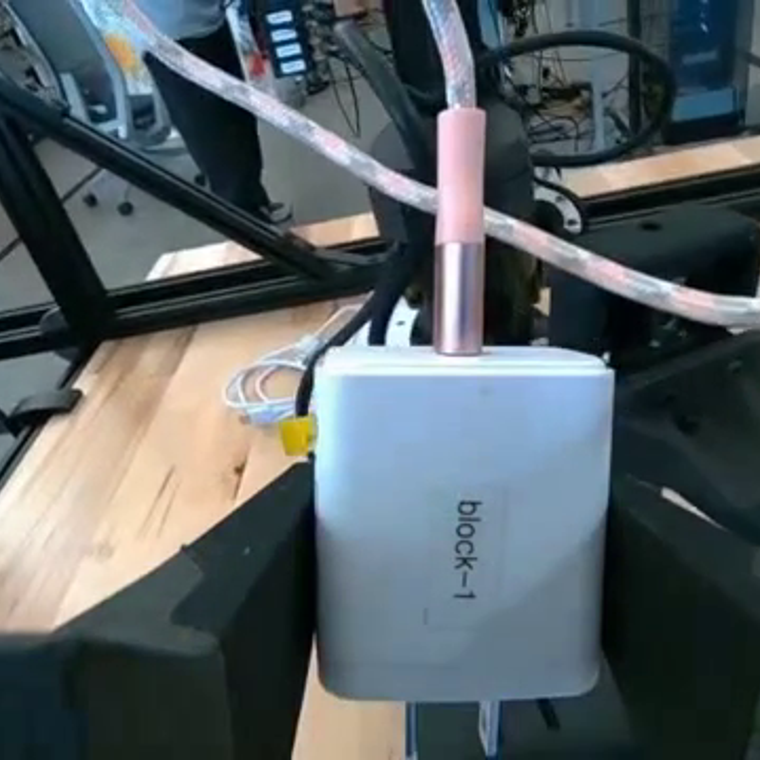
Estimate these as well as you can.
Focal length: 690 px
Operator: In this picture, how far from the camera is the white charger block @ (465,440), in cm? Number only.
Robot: 8.5
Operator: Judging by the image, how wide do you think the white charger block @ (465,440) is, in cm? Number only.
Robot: 3.7
